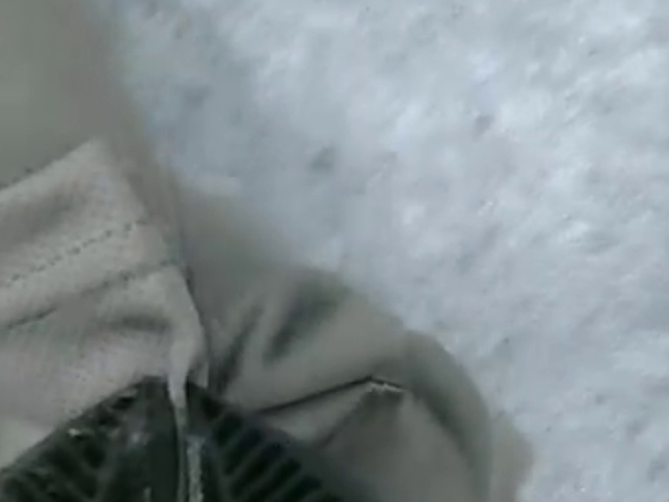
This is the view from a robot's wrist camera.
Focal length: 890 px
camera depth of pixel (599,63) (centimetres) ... 17.2
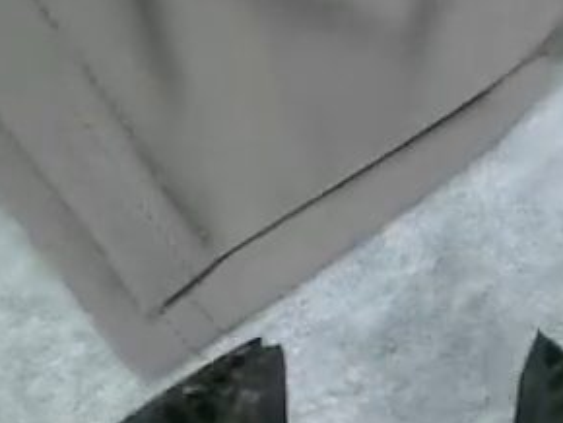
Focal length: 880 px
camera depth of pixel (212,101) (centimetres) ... 17.7
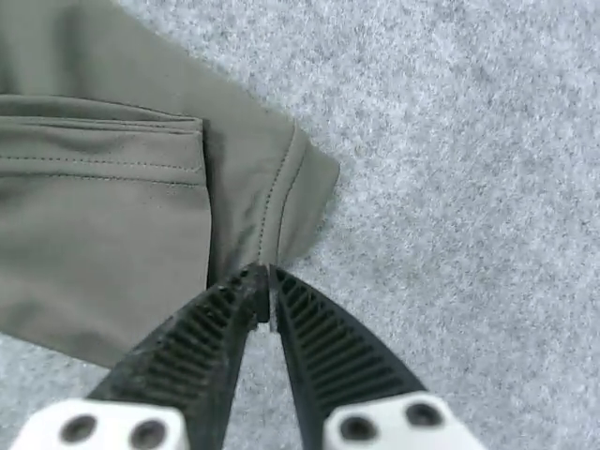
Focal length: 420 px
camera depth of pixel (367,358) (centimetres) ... 9.3
